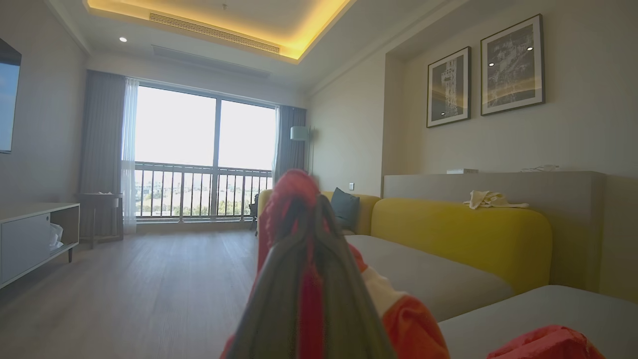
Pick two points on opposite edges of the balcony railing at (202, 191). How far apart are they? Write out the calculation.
Actual size ≈ 69.2 cm
Edge pixels: (201, 218), (204, 166)
Apparent size = sqrt((204 - 201)^2 + (218 - 166)^2) = 52 px
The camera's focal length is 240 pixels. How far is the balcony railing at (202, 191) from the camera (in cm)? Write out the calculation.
Distance = focal length * actual size / apparent size = 240 * 69.2 / 52 = 319.4 cm
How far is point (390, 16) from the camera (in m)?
2.141
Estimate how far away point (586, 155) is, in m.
1.221
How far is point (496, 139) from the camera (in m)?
1.657
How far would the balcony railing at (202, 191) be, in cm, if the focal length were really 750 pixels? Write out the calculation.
Distance = focal length * actual size / apparent size = 750 * 69.2 / 52 = 998.1 cm
